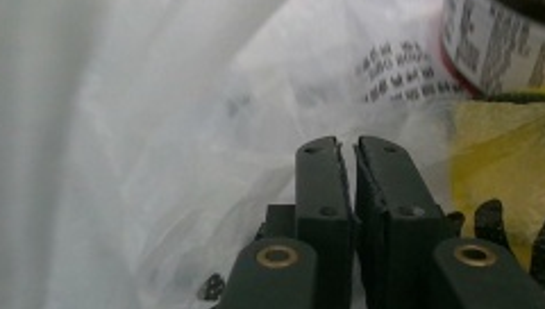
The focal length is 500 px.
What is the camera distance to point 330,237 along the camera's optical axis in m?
0.079

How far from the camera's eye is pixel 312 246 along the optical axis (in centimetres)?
7.9

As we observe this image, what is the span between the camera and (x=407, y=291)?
77 mm

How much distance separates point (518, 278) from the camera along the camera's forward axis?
0.063 meters

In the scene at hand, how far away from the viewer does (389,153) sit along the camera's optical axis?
0.323 ft

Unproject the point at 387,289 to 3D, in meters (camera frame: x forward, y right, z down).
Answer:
(0.077, 0.018, 0.022)

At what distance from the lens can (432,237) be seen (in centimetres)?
7.5

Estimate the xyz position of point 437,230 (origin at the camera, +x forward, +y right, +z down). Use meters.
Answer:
(0.075, 0.026, 0.012)

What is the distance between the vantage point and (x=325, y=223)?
0.258ft

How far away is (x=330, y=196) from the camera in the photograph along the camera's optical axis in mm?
85

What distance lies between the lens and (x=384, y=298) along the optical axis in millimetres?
78
